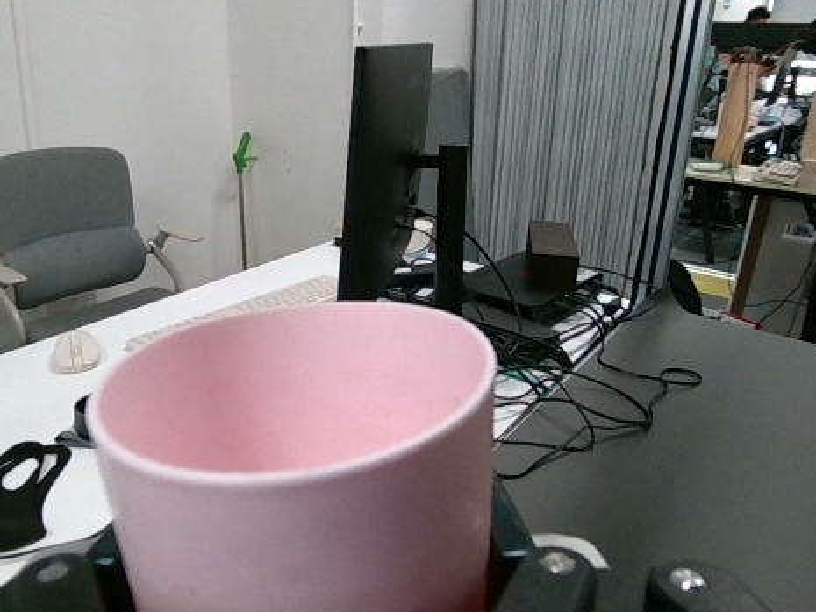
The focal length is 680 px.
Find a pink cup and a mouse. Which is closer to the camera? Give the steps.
Pink cup: pixel (272, 521), depth ~ 8.5 cm
Mouse: pixel (78, 351), depth ~ 101.7 cm
Compare the depths: 8.5 < 101.7
Answer: pink cup
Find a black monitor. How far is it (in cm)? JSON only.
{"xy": [390, 74], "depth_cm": 79.0}
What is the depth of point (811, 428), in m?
0.876
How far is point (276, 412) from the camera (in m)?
0.149
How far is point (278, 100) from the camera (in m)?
2.512
